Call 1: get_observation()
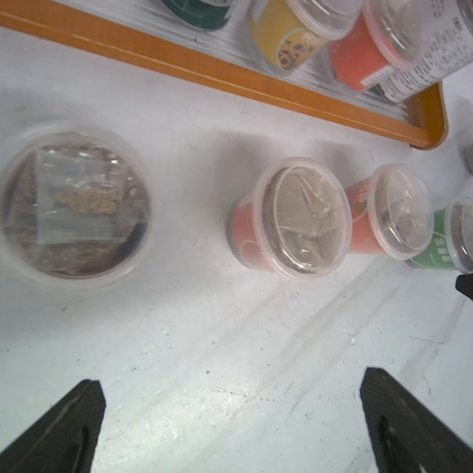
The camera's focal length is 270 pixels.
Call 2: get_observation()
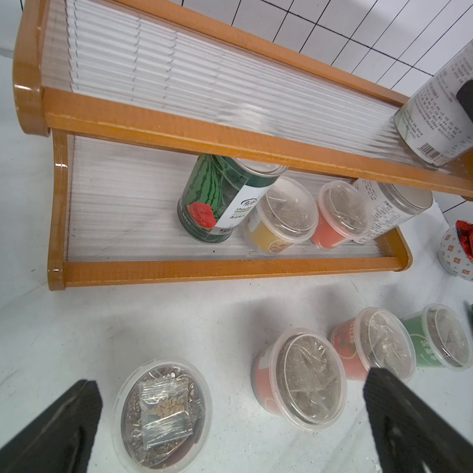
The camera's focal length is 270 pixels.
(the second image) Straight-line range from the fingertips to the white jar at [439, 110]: 0.336 metres.
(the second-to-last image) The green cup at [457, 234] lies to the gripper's right.
